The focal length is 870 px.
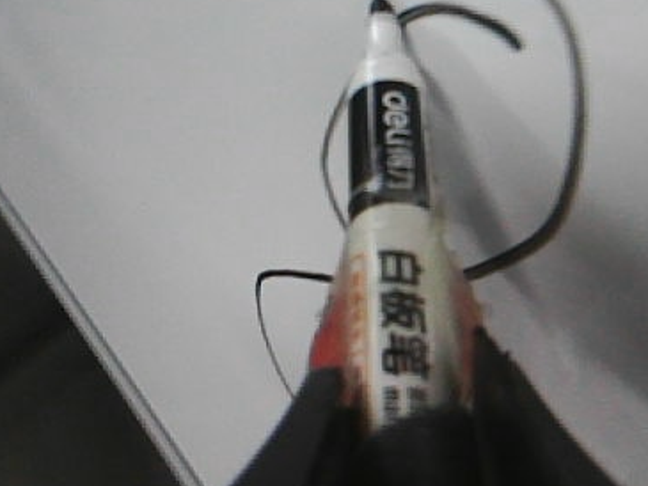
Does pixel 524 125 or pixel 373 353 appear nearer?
pixel 373 353

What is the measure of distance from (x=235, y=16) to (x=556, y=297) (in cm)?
11.8

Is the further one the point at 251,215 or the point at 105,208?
the point at 105,208

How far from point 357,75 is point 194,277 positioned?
6.89 inches

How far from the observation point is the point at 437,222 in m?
0.142

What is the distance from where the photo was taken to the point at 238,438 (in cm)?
34.4

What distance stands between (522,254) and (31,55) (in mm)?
268

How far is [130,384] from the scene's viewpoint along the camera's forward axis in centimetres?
43.7

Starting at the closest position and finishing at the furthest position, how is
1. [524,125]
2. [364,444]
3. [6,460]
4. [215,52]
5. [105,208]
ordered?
[364,444], [524,125], [215,52], [105,208], [6,460]

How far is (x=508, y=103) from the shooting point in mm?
166

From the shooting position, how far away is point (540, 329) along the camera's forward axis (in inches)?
7.14

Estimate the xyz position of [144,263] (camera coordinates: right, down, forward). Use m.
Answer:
(-0.072, 0.008, 0.361)

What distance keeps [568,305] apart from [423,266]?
0.053m

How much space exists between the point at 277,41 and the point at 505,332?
0.094 m

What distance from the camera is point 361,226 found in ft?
0.459

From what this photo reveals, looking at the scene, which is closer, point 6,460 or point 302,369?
point 302,369

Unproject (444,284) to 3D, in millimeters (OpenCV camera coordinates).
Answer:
(18, 6, 133)

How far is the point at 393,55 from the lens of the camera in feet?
0.543

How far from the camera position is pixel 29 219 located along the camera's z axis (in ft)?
1.583

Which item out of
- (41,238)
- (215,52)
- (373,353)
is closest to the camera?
(373,353)

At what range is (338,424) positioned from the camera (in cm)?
9.6

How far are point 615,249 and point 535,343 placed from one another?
0.035m

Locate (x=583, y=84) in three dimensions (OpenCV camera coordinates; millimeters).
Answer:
(46, -28, 150)
